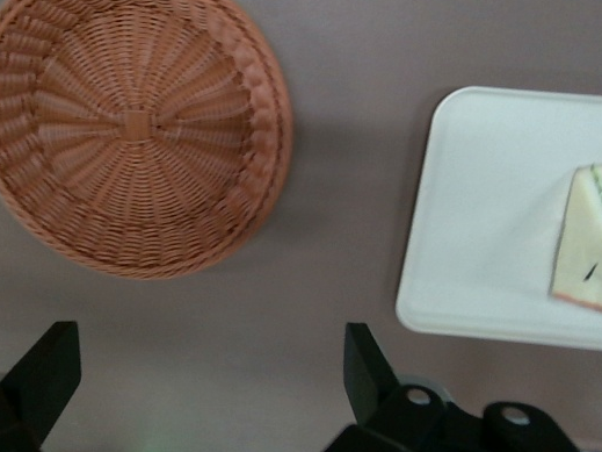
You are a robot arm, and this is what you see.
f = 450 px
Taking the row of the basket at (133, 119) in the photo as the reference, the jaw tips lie below it.
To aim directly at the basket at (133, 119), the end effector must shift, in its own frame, up.
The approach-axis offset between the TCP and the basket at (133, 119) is 29.5 cm.
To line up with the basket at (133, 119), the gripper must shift left.
